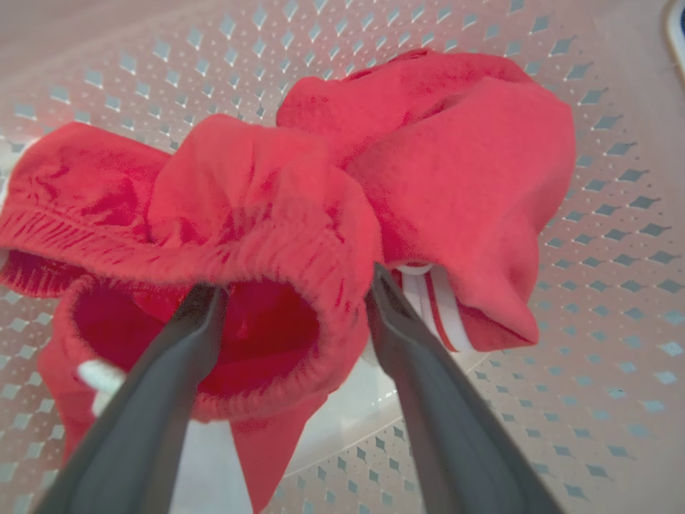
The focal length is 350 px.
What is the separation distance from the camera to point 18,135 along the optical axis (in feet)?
0.347

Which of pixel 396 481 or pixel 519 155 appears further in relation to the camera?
pixel 396 481

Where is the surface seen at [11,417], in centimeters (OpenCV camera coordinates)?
(-12.6, 6.2, 11.9)

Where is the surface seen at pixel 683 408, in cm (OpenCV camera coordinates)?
(13.0, 5.8, 13.9)

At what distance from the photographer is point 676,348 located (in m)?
0.150

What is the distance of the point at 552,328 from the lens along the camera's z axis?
20.2 centimetres

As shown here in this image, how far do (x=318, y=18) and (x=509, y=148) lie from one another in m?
0.090

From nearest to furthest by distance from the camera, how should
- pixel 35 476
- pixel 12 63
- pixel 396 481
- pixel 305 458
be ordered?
pixel 12 63, pixel 35 476, pixel 396 481, pixel 305 458

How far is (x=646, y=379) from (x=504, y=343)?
0.057m

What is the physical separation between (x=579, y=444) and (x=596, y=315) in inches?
2.46

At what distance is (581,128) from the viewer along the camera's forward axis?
0.161 metres

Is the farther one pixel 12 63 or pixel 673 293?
pixel 673 293

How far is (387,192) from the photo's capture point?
0.345 feet

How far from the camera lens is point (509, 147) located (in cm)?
10.8

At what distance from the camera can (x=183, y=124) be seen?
14.9cm

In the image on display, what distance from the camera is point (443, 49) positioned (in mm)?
171

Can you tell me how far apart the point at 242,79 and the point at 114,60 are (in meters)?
0.053

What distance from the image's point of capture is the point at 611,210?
0.166 meters

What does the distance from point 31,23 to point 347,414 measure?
22.3cm

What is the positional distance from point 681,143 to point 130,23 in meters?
0.196

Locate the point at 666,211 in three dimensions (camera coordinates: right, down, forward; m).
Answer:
(0.130, -0.018, 0.147)

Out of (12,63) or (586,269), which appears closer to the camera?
(12,63)

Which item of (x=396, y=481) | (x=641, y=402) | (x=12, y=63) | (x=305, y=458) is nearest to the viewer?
(x=12, y=63)
